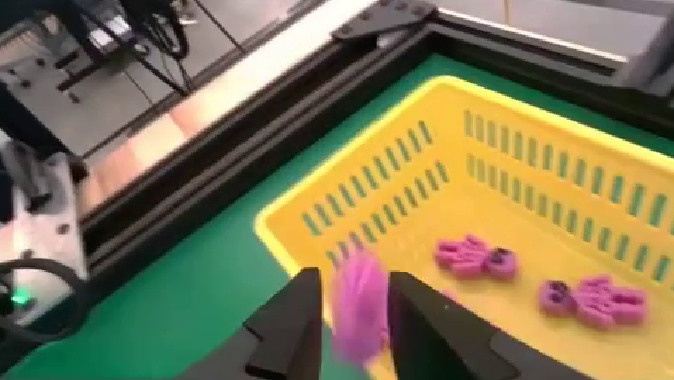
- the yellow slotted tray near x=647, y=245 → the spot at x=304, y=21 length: 13 inches
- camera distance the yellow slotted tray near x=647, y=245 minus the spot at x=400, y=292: 3 inches
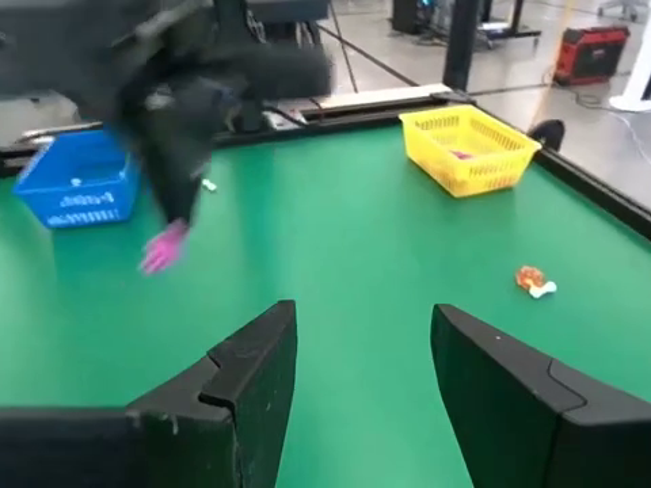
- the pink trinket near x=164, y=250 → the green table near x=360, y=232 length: 10 inches
